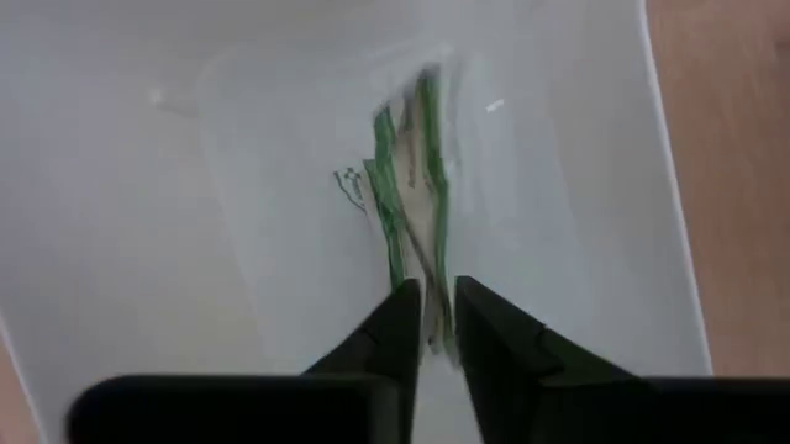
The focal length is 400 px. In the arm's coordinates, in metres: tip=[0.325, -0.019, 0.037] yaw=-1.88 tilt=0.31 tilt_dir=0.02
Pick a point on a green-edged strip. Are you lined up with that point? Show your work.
Green-edged strip: pixel (415, 204)
Spot straight below the gripper: (436, 269)
Offset right in the image ≈ -0.008 m
Offset up in the image ≈ 0.024 m
Image right, in the arm's axes = (cos(yaw), sin(yaw)) = (cos(-1.88), sin(-1.88)) = (-0.304, -0.953)
Image up, in the arm's axes = (-sin(yaw), cos(yaw)) = (0.953, -0.304)
Move = offset right × image right + offset up × image up = -0.008 × (-0.304, -0.953) + 0.024 × (0.953, -0.304) = (0.025, 0.000) m
New position = tip + move = (0.325, -0.019) + (0.025, 0.000) = (0.350, -0.019) m
Distance to move = √(0.025² + 0.000²) = 0.025 m
Lined up (within 0.02 m)? 0.025 ≥ 0.02, so no
